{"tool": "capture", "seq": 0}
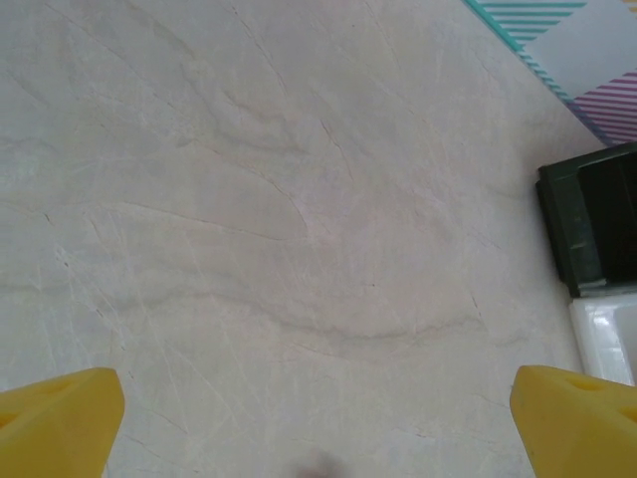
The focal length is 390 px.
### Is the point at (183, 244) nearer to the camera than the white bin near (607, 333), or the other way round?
Of the white bin near (607, 333) and the point at (183, 244), the shallower in depth is the point at (183, 244).

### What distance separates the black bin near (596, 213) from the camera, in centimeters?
The camera's distance to the black bin near (596, 213) comes out to 34 cm.

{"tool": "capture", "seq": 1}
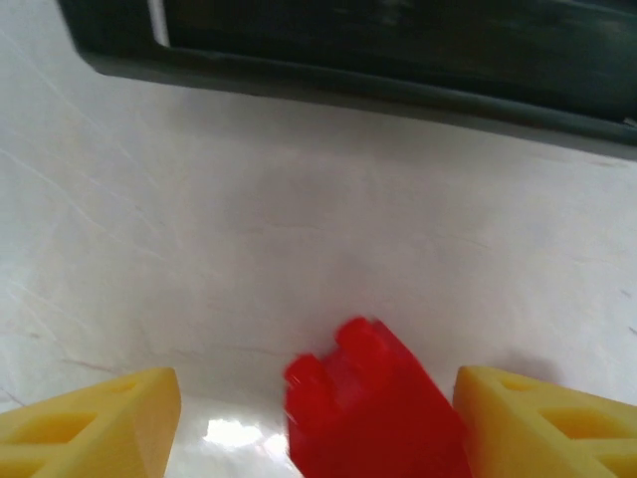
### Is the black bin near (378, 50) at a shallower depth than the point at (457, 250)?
Yes

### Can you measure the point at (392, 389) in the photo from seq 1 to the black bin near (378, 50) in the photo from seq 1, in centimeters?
Going straight from the point at (392, 389) in the photo from seq 1 to the black bin near (378, 50) in the photo from seq 1 covers 6 cm.

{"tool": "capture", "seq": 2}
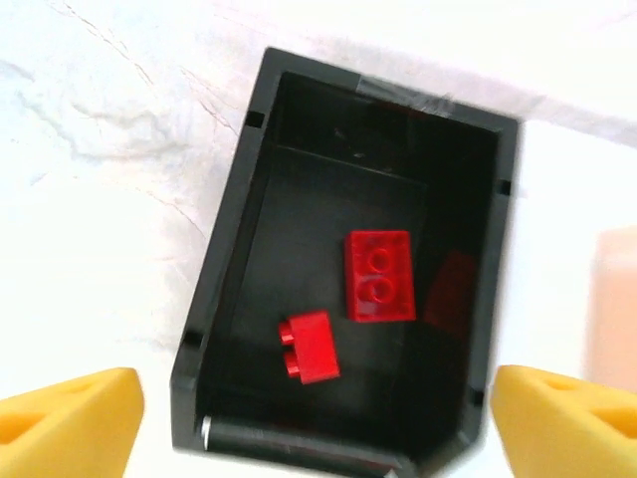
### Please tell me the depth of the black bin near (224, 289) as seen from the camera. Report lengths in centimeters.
The black bin near (224, 289) sits 16 cm from the camera.

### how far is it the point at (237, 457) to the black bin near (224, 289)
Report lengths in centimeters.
Measured in 3D, the distance from the point at (237, 457) to the black bin near (224, 289) is 8 cm.

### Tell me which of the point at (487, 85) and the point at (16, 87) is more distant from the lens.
Of the point at (487, 85) and the point at (16, 87), the one farther from the camera is the point at (487, 85).

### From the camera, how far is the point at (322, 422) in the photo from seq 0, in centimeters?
The point at (322, 422) in the photo from seq 0 appears at a camera distance of 26 cm.

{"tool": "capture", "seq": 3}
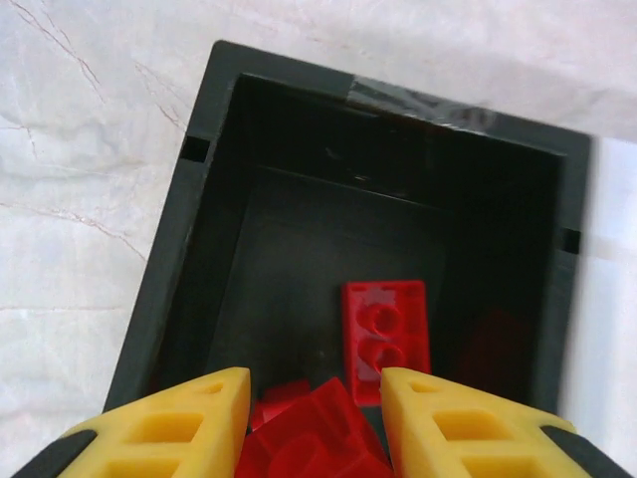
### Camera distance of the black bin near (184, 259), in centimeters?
The scene depth at the black bin near (184, 259) is 10 cm.

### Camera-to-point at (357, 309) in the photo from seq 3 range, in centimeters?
Seen from the camera, the point at (357, 309) in the photo from seq 3 lies at a depth of 16 cm.

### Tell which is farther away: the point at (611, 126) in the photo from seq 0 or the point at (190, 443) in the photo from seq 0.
Of the point at (611, 126) in the photo from seq 0 and the point at (190, 443) in the photo from seq 0, the one with the larger depth is the point at (611, 126) in the photo from seq 0.

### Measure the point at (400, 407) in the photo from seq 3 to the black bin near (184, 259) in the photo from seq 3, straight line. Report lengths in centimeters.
Between the point at (400, 407) in the photo from seq 3 and the black bin near (184, 259) in the photo from seq 3, the distance is 6 cm.

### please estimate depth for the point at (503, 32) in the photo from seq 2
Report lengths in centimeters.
The point at (503, 32) in the photo from seq 2 lies at roughly 27 cm from the camera.

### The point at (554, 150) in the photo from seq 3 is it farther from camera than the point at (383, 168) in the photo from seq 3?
No

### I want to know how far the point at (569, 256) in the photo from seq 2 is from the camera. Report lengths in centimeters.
From where the picture was taken, the point at (569, 256) in the photo from seq 2 is about 25 cm away.

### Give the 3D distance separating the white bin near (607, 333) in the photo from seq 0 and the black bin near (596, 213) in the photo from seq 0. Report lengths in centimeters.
The real-world distance between the white bin near (607, 333) in the photo from seq 0 and the black bin near (596, 213) in the photo from seq 0 is approximately 10 cm.

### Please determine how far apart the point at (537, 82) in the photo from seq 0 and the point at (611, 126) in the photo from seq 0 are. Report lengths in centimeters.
Measured point to point, the point at (537, 82) in the photo from seq 0 and the point at (611, 126) in the photo from seq 0 are 12 cm apart.

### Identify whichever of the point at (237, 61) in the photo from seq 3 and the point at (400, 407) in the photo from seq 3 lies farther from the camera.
Out of the point at (237, 61) in the photo from seq 3 and the point at (400, 407) in the photo from seq 3, the one further from the camera is the point at (237, 61) in the photo from seq 3.

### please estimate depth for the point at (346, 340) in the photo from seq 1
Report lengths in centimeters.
The z-distance from the camera to the point at (346, 340) in the photo from seq 1 is 10 cm.

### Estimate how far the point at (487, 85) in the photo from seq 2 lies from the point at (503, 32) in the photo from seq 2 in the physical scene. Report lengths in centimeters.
The 3D distance between the point at (503, 32) in the photo from seq 2 and the point at (487, 85) in the photo from seq 2 comes to 4 cm.

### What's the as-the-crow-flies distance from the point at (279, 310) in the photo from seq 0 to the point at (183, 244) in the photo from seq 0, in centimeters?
The distance of the point at (279, 310) in the photo from seq 0 from the point at (183, 244) in the photo from seq 0 is about 7 cm.

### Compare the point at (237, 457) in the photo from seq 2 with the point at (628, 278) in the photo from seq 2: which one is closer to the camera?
Checking the point at (237, 457) in the photo from seq 2 against the point at (628, 278) in the photo from seq 2, the one with less depth is the point at (237, 457) in the photo from seq 2.

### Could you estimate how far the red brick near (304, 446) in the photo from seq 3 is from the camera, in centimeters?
The depth of the red brick near (304, 446) in the photo from seq 3 is 9 cm.

